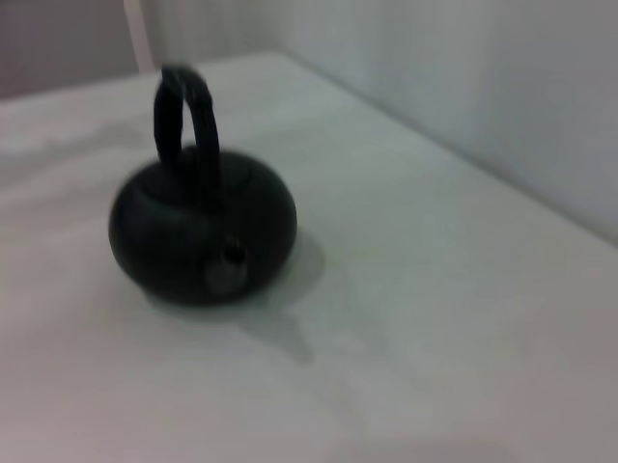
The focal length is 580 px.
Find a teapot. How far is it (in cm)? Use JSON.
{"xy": [203, 231], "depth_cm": 35.4}
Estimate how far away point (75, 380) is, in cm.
36.3
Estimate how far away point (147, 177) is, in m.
0.386
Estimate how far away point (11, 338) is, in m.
0.397
